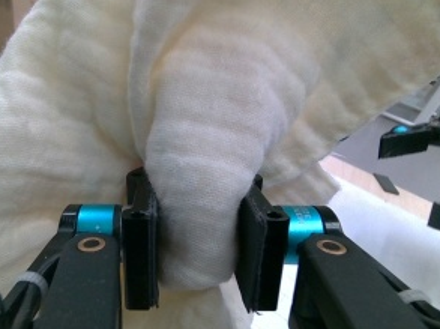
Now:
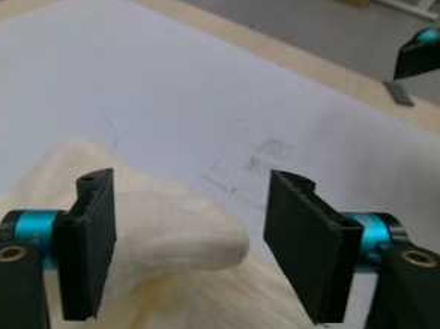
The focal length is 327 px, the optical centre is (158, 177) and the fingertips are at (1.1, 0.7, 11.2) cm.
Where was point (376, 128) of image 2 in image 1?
[365, 205]
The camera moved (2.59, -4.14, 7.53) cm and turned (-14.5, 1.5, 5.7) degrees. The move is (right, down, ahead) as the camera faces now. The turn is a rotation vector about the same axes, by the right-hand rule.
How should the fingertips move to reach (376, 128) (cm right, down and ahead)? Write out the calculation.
In image 1: (365, 205)
Lens distortion: small
Corrected for the turn = (365, 205) rotated by (14.5, -1.5, -5.7) degrees = (354, 101)
Disparity in y = 101 − 128 = -27 px
Pixels from centre = 101 − 177 = -76 px
Depth = (focal length × move down − pixels from centre × move ahead) / disparity = (327 × (-4.14) − (-76) × 7.53) / (-27) = (-1353.78 − (-572.28)) / (-27) = -781.5 / (-27) = 28.9 cm
Right of the camera ≈ 19.6 cm
Down from the camera ≈ -4.4 cm
From the fingertips = (right, down, depth) − fingertips = (19.6, -4.4, 28.9) − (1.1, 0.7, 11.2) = (18.5, -5.1, 17.7) cm
Between the fingers? no
